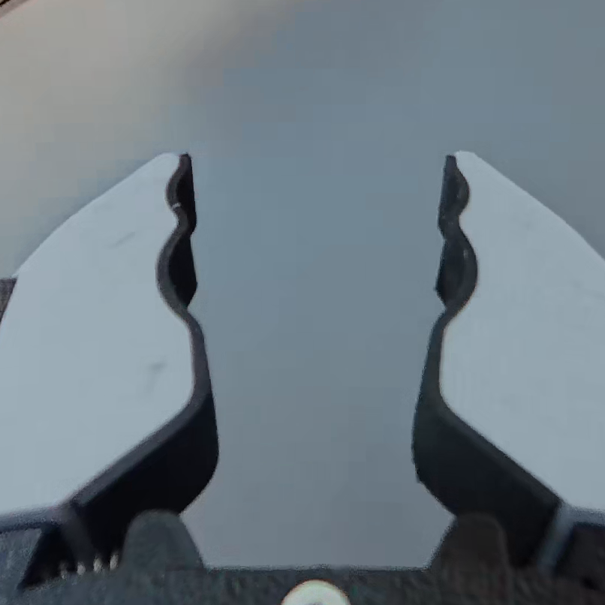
- Can you tell how far the point at <37, 553> is from the camera? Report lengths in centimeters. Tell me briefly.
- Looks like 6.3 cm.
- How far does the point at <79, 446> lie from the point of view of this shot? Report lengths in centimeters. Tell me briefly.
- Maybe 7.1 cm.
- How far away does the point at <340, 61> sit from the point where this was shot? Report lengths in centimeters. Tell me briefly.
- It's 29.1 cm away.
- What distance is the point at <46, 76> from the camera at? Report lengths in centimeters. Tell me briefly.
- Around 35.2 cm.
- How far away from the viewer does the point at <557, 109> sit? Report lengths in centimeters. Tell me briefly.
- 24.3 cm from the camera.
- distance camera the point at <525, 297>
Report lengths in centimeters. Tell me briefly.
- Somewhere near 8.7 cm.
- Depth estimate for the point at <446, 17>, please. Report lengths in centimeters. Tell me briefly.
- Roughly 28.1 cm.
